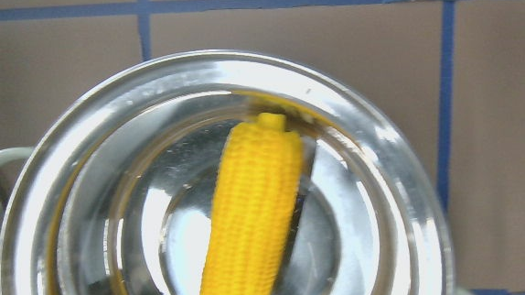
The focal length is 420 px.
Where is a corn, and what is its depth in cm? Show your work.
Position in the image: (259, 175)
Endpoints: (209, 248), (279, 262)
Span in pixels = √((279 - 209)² + (262 - 248)²) = 71 px
True span ≈ 4.8 cm
Depth = focal length · true span / span in pixels = 420 · 4.8 / 71 = 28.4 cm
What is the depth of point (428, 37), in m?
0.334
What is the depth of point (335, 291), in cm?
31.8
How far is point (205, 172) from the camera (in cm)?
32.8
